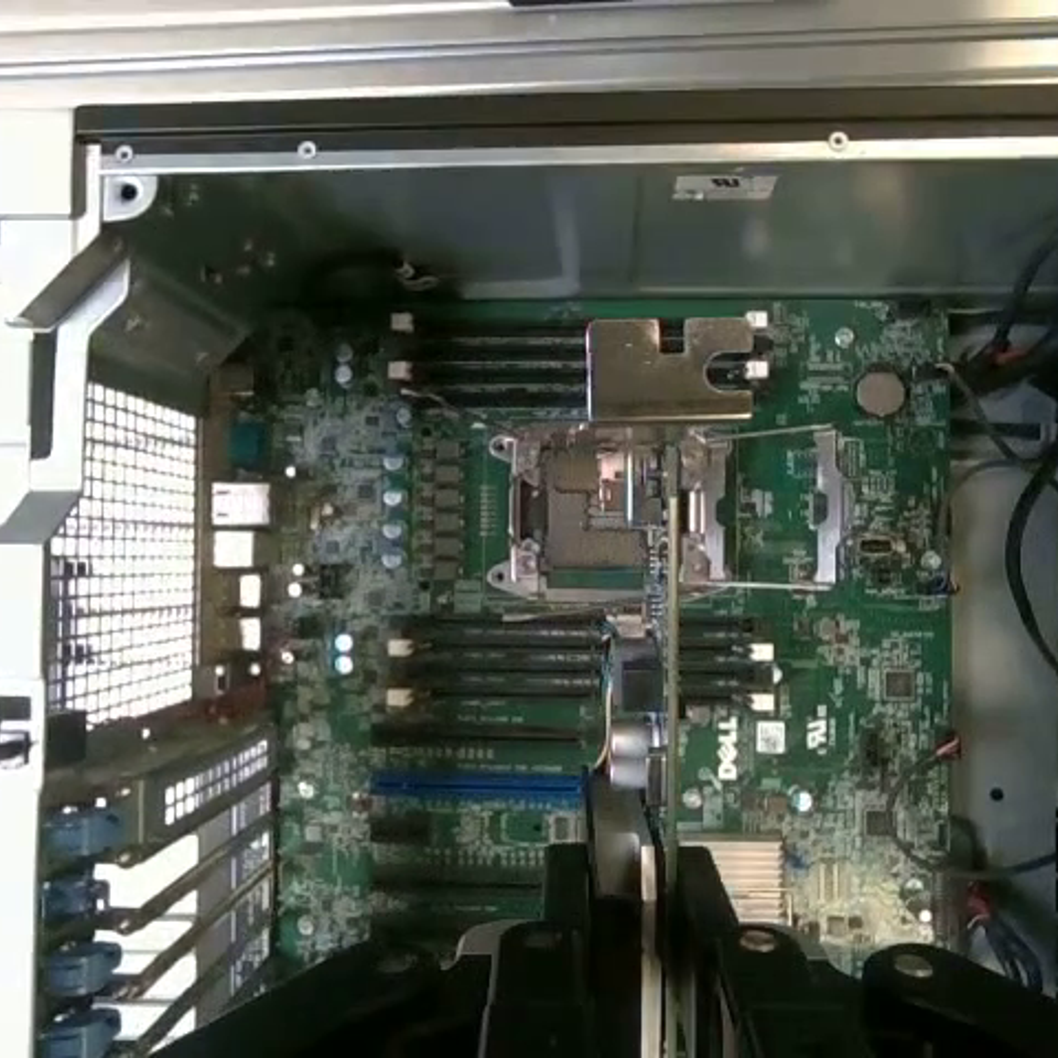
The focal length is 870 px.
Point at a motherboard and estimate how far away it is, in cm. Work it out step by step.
Pixel: (461, 556)
Opposite edges: (263, 634), (948, 634)
Size in the image = 948 - 263 = 685 px
Physical size ≈ 28.9 cm
Depth = focal length * physical size / size in the image = 870 * 28.9 / 685 = 36.7 cm
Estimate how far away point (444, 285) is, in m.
0.363
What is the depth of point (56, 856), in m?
0.234
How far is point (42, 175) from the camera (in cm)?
23.0
